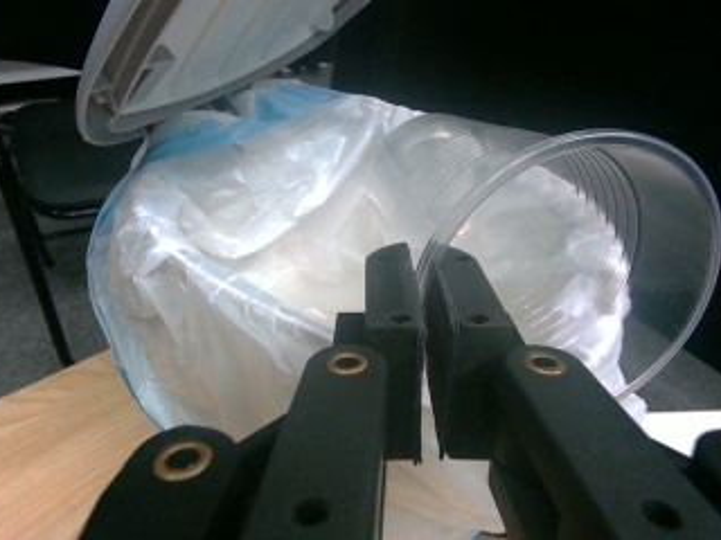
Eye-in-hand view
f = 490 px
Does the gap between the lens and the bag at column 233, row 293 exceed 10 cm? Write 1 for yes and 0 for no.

1

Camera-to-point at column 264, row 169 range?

25.8 cm.

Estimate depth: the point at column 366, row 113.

Approximately 29.2 cm.

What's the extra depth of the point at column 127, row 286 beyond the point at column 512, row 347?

It's 11.4 cm deeper.

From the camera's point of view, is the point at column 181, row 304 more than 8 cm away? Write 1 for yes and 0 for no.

1

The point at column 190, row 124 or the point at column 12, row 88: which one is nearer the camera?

That would be the point at column 190, row 124.

